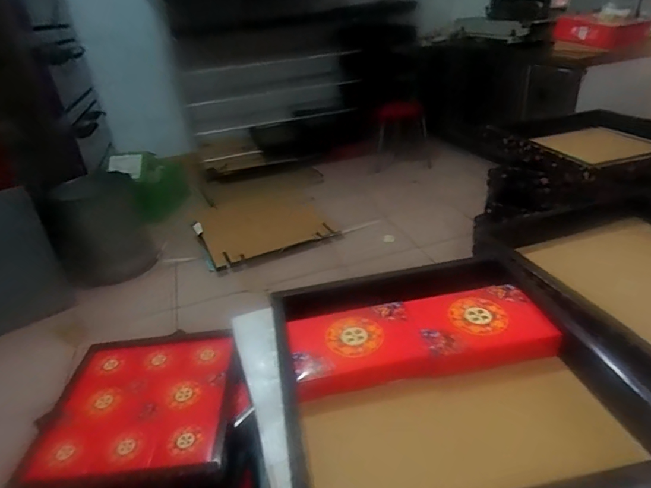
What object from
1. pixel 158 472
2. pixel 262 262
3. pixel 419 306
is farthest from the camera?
pixel 262 262

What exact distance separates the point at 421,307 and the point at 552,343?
19.6 cm

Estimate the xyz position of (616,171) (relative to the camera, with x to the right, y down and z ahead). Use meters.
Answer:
(0.716, -0.179, 1.066)

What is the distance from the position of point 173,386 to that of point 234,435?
208 millimetres

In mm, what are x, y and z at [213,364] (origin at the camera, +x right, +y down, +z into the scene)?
(-300, 323, 1162)

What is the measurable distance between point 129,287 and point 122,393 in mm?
1318

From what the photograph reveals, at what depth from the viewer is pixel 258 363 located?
68.9 cm

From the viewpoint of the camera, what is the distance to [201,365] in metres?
1.166

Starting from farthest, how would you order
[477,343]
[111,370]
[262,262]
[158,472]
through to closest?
[262,262]
[111,370]
[158,472]
[477,343]

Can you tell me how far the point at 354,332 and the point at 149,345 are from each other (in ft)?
2.963

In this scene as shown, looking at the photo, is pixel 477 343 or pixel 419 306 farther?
pixel 419 306

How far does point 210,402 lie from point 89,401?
354 millimetres

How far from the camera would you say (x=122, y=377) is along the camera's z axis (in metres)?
1.201

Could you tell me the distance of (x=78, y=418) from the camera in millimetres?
1090

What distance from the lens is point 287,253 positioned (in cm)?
244.3

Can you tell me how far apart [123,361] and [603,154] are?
4.594 feet

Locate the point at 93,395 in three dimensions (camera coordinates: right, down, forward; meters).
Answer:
(-0.617, 0.403, 1.151)

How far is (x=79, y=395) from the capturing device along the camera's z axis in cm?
115.7

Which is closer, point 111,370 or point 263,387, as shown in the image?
point 263,387

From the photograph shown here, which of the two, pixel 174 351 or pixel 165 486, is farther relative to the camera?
pixel 174 351

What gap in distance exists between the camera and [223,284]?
233.0cm

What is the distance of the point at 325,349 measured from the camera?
645 millimetres

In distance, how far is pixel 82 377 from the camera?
1.211m
